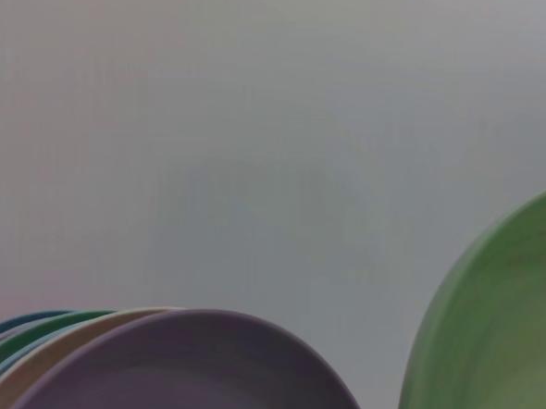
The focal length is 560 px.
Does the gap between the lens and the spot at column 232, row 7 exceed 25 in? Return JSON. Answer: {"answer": false}
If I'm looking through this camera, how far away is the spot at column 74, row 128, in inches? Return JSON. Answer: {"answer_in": 15.7}
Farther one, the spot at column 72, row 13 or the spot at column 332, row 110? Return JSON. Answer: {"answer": "spot at column 332, row 110"}
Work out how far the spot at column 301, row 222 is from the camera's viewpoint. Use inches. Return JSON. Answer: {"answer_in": 18.3}
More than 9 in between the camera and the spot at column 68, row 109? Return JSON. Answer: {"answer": true}
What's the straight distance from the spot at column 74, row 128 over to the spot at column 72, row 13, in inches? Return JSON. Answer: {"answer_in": 3.2}
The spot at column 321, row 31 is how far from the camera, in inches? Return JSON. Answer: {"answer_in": 19.4}
